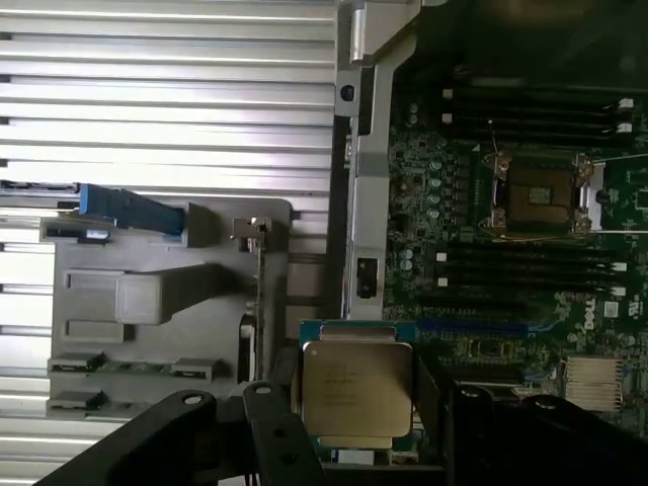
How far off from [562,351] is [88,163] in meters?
0.466

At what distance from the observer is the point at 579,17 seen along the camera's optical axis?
243 millimetres

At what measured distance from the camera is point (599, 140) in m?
0.343

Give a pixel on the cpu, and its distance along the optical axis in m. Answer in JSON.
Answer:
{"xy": [357, 394], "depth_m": 0.139}

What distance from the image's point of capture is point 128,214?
0.243 m

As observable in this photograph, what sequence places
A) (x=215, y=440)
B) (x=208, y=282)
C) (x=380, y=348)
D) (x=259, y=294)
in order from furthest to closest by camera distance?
(x=208, y=282) → (x=259, y=294) → (x=380, y=348) → (x=215, y=440)

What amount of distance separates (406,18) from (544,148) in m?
0.211

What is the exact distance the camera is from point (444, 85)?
1.122ft

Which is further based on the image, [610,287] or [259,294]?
[610,287]

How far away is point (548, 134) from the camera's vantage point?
34.4 cm

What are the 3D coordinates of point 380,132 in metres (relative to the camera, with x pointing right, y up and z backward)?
(0.030, 0.062, -0.212)

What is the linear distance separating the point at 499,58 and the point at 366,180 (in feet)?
0.622

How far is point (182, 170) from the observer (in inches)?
14.68

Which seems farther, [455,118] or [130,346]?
[130,346]

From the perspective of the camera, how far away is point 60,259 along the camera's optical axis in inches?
14.46

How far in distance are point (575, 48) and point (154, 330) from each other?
40.7 cm

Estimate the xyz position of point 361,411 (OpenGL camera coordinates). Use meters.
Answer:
(0.014, -0.057, -0.139)

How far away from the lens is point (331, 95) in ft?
1.203
